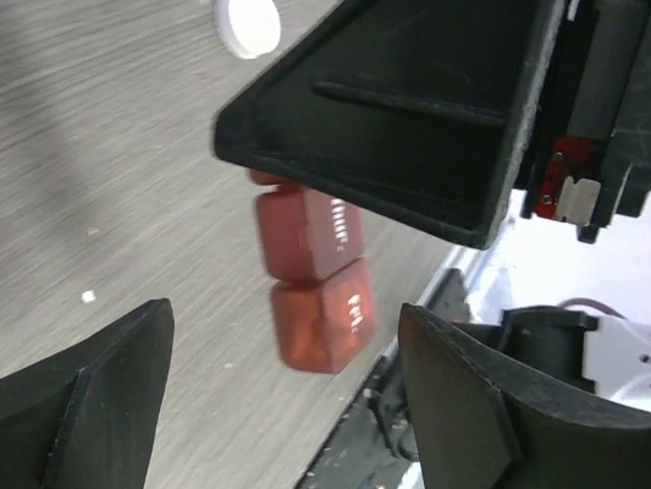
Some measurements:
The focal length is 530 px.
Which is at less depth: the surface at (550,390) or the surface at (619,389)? The nearer one is the surface at (550,390).
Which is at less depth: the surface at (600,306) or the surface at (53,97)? The nearer one is the surface at (53,97).
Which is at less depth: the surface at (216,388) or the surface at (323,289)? The nearer one is the surface at (323,289).
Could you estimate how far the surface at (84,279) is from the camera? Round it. 23 cm.
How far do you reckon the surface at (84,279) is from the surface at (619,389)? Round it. They're about 35 cm apart.
